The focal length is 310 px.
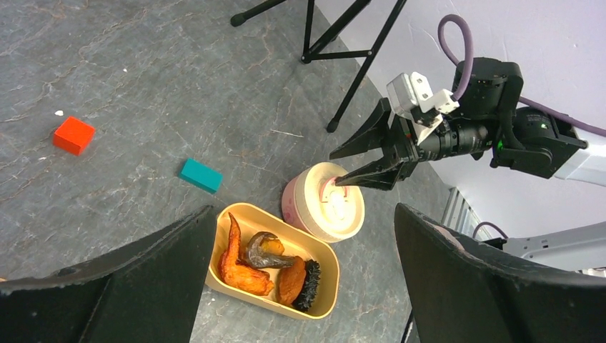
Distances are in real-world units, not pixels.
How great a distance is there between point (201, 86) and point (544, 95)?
0.707m

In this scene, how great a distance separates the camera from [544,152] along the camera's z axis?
353 mm

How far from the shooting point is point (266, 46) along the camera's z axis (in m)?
0.586

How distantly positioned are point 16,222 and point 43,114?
11.4cm

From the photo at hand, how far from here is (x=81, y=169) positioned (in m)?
0.321

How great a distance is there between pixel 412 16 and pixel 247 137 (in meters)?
0.516

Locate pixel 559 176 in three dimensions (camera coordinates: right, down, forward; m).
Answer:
(0.309, 0.005, 0.376)

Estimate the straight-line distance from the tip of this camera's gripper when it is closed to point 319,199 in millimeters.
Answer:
283

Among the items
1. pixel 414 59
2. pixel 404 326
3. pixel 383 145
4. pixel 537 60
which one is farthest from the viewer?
pixel 414 59

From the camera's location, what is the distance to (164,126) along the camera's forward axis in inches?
15.64

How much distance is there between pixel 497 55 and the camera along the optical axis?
26.54 inches

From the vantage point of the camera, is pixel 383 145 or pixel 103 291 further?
pixel 383 145

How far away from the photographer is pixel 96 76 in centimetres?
36.7

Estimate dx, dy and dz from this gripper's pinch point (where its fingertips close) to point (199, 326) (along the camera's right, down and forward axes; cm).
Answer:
(-11.7, 14.9, 18.6)

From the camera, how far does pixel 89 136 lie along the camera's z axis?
0.315 metres

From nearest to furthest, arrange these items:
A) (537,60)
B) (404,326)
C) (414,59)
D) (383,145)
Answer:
1. (383,145)
2. (404,326)
3. (537,60)
4. (414,59)

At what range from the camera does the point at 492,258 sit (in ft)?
0.267

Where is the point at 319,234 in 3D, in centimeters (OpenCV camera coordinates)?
(1.5, 8.5, 42.5)

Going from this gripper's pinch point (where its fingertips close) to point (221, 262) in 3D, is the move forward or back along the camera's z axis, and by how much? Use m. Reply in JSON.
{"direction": "forward", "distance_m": 0.207}

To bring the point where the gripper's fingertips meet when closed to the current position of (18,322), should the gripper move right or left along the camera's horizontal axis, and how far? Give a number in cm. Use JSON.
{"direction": "left", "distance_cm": 4.5}

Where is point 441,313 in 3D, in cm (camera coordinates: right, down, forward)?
(4.2, 4.4, 9.6)

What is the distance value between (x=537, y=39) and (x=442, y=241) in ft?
2.447

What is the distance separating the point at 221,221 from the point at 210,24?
348 mm

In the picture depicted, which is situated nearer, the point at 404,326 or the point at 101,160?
the point at 101,160

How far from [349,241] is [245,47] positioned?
38.6 cm

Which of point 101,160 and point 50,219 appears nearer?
point 50,219

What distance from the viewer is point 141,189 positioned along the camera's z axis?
1.149 feet
